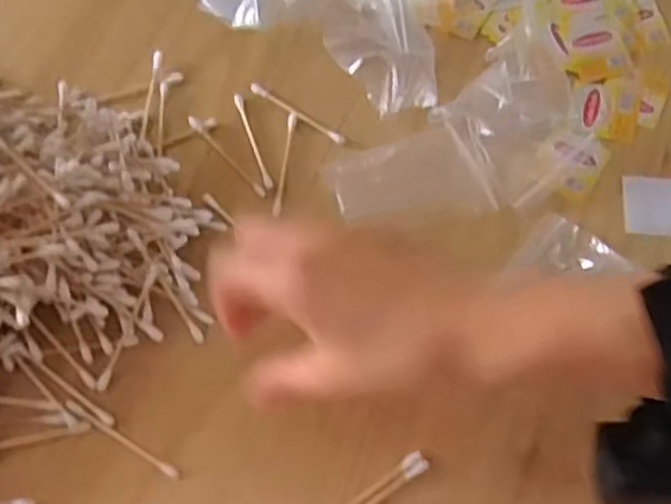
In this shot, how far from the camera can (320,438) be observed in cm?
38.6

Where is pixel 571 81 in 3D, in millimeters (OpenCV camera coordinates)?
(150, -108, 457)

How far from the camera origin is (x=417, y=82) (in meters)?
0.454

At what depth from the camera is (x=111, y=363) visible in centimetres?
41.0

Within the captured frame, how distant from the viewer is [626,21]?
469 mm

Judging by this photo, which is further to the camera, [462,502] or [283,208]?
[283,208]

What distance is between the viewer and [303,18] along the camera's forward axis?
18.93 inches

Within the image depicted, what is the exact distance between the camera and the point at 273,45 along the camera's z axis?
48.3 cm

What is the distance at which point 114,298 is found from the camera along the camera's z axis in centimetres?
40.8

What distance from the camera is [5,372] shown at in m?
0.411

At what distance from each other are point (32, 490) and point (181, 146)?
0.665 ft

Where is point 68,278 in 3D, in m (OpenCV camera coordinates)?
(-0.134, 0.013, 0.395)

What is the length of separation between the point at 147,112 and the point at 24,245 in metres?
0.120

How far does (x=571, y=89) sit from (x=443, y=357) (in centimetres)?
24.5

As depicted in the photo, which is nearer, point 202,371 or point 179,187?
point 202,371

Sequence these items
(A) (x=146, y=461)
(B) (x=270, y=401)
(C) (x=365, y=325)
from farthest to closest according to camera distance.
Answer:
1. (A) (x=146, y=461)
2. (B) (x=270, y=401)
3. (C) (x=365, y=325)

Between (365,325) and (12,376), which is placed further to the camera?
(12,376)

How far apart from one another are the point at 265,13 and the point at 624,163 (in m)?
0.245

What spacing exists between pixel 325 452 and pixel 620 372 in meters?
0.166

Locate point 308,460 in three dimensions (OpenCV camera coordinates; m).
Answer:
(-0.013, 0.104, 0.382)

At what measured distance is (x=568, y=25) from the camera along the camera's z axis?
0.469 m

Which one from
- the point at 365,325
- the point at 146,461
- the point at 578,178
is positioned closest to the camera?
the point at 365,325

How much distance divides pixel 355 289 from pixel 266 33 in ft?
0.827
